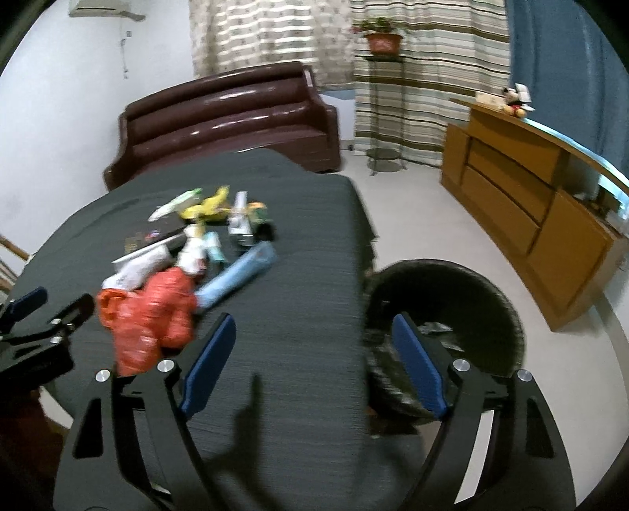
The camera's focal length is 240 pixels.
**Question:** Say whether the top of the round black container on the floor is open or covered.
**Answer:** Open

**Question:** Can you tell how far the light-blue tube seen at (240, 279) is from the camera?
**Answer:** About 7.8 in

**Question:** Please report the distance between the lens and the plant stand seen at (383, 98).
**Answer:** About 63.9 in

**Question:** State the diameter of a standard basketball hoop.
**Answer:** 18 inches (about 46 cm)

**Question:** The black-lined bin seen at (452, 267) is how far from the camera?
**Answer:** About 12.9 in

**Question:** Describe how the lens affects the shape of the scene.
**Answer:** The wide-angle lens bends straight lines into curves, especially near the edges.

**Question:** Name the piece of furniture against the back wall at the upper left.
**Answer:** A dark red-brown sofa

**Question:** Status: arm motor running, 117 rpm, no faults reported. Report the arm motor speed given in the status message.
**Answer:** The arm motor is running at 117 rpm.

